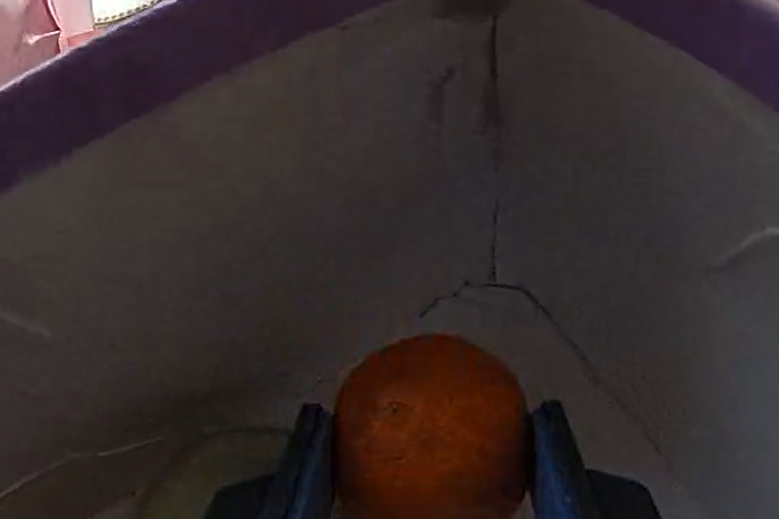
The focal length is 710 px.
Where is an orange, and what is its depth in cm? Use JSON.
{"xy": [427, 416], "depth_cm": 11.1}
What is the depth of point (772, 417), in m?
0.112
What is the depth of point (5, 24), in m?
0.130
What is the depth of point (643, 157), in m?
0.104
